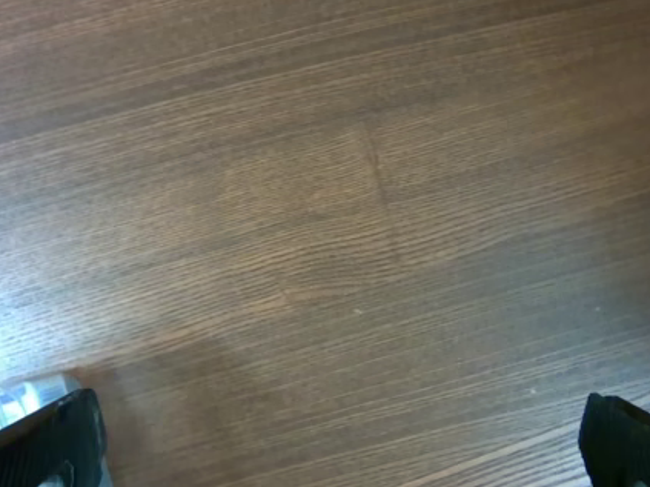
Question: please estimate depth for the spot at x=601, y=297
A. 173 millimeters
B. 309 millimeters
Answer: B.

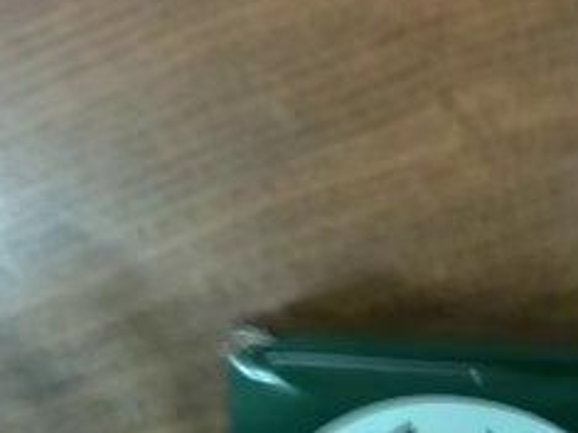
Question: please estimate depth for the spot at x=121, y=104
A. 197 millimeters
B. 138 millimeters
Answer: B.

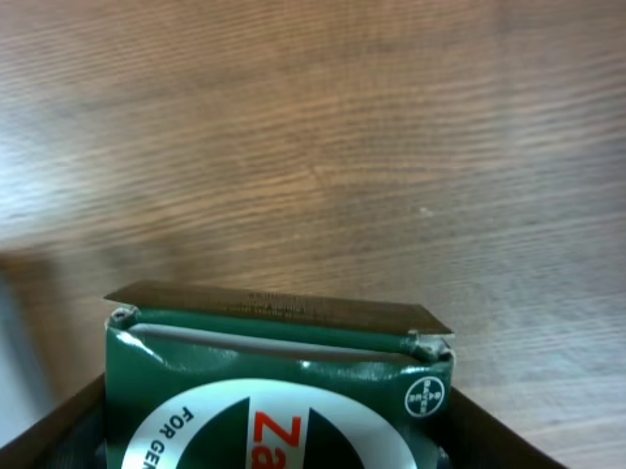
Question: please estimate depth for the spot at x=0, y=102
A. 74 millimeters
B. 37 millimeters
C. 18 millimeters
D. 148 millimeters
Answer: D.

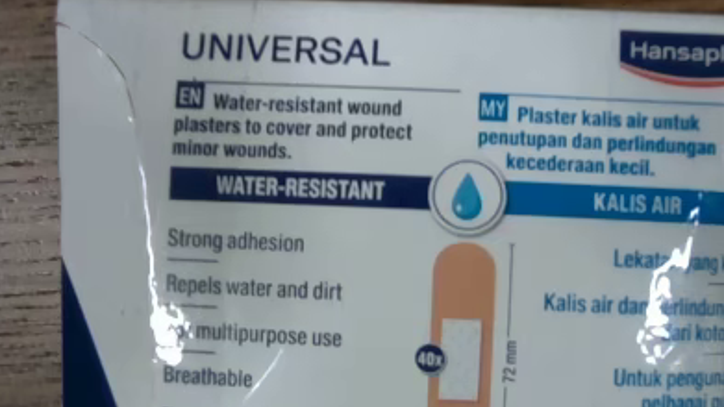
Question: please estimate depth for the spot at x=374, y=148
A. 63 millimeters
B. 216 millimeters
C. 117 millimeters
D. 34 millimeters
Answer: A.

